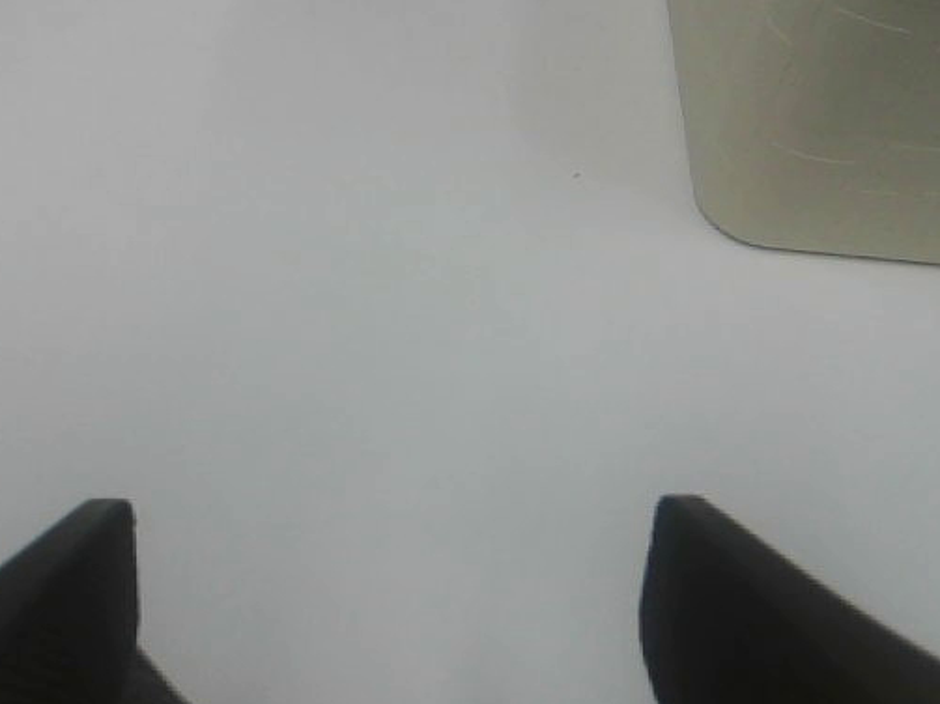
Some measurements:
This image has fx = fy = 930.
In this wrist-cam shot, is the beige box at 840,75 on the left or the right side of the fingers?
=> That's right.
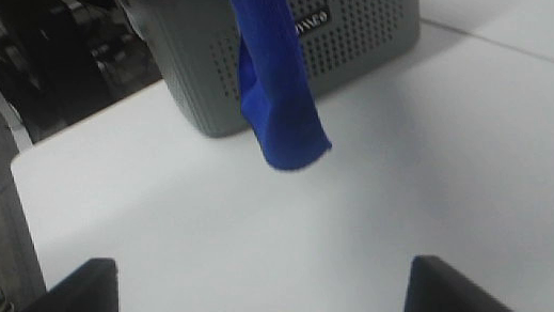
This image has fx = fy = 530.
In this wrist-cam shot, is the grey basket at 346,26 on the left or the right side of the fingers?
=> That's right.
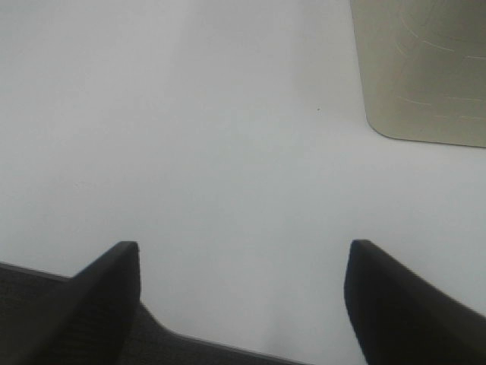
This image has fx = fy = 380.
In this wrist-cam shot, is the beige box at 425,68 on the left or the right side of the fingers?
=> That's right.
